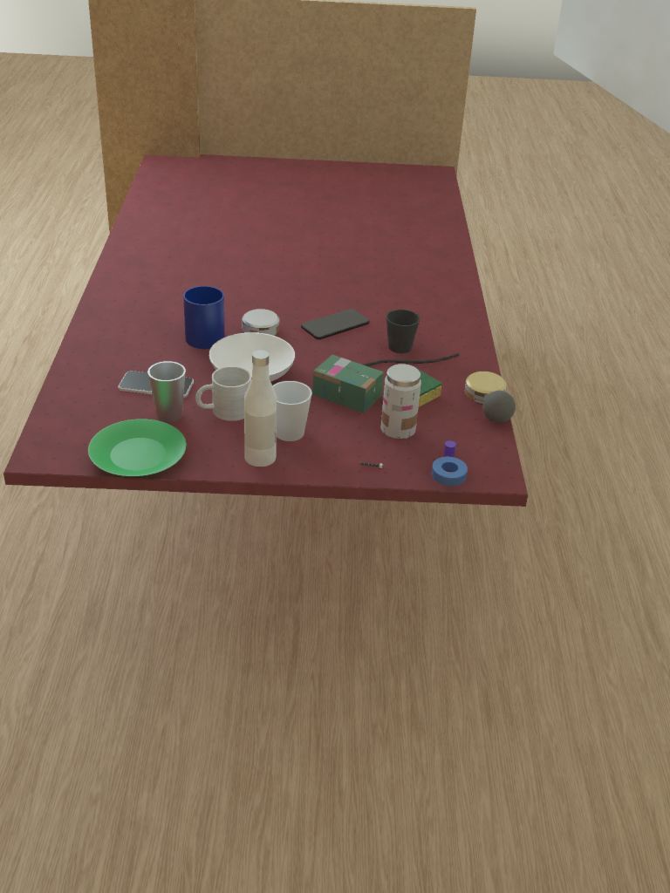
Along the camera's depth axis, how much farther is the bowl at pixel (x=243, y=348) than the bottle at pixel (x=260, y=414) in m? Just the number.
0.38
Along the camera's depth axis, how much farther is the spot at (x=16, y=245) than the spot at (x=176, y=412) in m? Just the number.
1.97
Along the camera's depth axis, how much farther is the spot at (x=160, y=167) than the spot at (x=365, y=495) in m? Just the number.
1.22
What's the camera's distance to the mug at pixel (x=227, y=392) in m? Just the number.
2.03
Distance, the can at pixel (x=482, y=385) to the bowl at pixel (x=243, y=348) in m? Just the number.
0.53
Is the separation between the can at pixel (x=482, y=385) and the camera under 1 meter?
No
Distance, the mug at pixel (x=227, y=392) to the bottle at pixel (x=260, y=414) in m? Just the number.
0.17
